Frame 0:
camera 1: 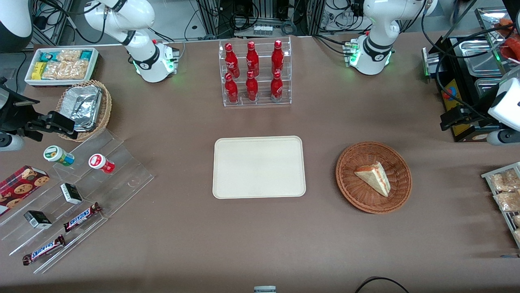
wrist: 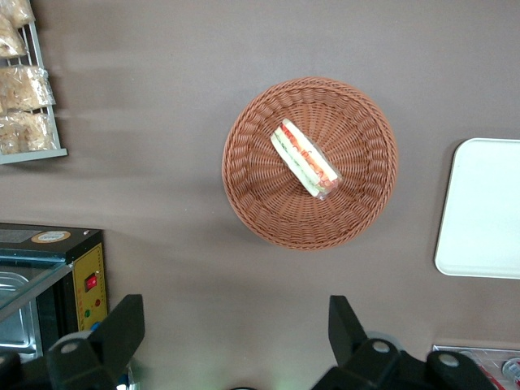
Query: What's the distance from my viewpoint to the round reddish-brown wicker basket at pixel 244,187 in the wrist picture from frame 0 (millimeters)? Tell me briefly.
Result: That's 578 mm.
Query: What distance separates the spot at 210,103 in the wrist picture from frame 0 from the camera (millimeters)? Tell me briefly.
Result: Somewhere near 570 mm.
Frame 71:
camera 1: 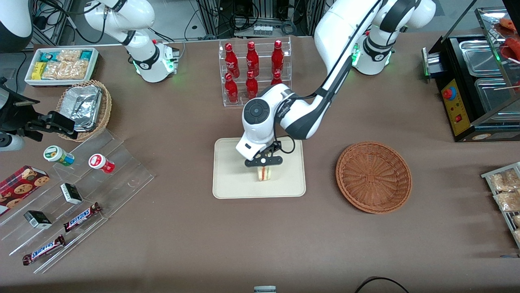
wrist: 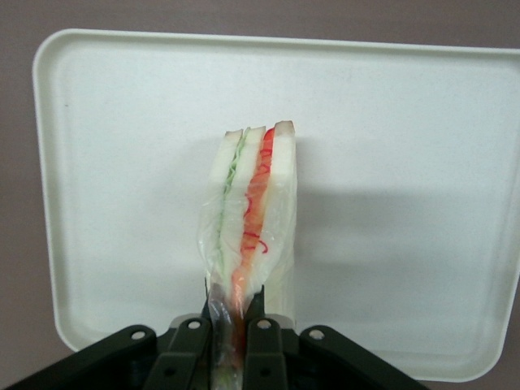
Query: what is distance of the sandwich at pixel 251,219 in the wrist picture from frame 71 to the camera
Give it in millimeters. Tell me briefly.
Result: About 148 mm from the camera.
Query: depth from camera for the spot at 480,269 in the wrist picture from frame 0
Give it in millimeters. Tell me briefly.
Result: Its depth is about 617 mm.
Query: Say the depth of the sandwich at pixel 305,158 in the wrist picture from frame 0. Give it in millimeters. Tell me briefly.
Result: Looks like 491 mm.
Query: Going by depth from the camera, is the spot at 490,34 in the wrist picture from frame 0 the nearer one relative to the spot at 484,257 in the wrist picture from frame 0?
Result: yes
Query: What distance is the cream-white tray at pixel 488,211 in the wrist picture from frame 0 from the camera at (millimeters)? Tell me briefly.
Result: It's roughly 590 mm from the lens.
